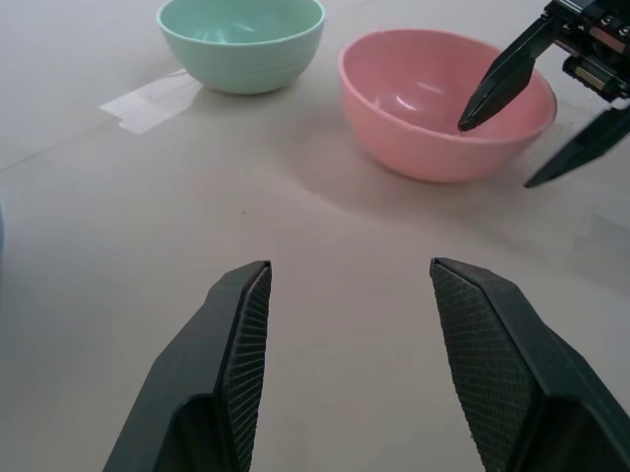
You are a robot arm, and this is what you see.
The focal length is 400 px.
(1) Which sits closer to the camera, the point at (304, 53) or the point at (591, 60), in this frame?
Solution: Should be the point at (591, 60).
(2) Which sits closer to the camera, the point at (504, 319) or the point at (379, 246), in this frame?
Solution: Should be the point at (504, 319).
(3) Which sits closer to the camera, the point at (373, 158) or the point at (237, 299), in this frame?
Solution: Should be the point at (237, 299).
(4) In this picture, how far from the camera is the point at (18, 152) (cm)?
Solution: The camera is 27.9 centimetres from the point at (18, 152).
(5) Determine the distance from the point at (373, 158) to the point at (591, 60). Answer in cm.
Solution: Roughly 13.3 centimetres.
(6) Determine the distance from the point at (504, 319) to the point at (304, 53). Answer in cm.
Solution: About 28.5 centimetres apart.
